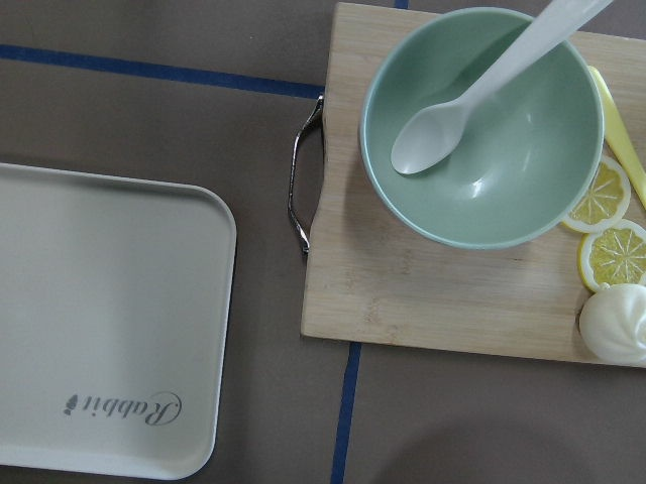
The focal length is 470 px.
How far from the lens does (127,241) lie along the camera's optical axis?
13.35 inches

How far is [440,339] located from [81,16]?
346 mm

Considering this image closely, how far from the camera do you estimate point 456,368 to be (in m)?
0.35

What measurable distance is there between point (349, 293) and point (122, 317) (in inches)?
6.60

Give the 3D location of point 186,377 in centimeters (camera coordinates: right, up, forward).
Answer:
(-10.3, -10.2, 34.7)

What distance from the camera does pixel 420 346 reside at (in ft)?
1.13

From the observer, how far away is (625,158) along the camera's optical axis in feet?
1.11

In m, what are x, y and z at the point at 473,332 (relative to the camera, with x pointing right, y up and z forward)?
(0.110, -0.068, 0.344)

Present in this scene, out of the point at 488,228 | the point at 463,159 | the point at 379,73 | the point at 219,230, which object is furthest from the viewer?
the point at 219,230

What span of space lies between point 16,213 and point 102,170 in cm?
6.9

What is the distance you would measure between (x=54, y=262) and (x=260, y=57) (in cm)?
21.1

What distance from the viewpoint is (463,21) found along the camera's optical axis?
0.26 metres

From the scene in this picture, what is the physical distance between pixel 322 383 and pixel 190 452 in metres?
0.11

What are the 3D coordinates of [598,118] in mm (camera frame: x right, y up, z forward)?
(155, 69, 264)

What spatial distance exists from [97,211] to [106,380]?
0.12 m

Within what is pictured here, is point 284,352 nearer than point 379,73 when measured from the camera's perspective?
No

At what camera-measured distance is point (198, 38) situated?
0.33 metres

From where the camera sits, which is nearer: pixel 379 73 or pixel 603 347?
pixel 379 73

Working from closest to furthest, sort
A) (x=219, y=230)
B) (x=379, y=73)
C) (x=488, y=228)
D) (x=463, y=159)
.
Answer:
(x=379, y=73) < (x=488, y=228) < (x=463, y=159) < (x=219, y=230)

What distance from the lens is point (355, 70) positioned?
32.3 centimetres

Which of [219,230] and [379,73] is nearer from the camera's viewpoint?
[379,73]

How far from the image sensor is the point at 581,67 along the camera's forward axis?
26.3 centimetres

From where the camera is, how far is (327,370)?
1.149 feet
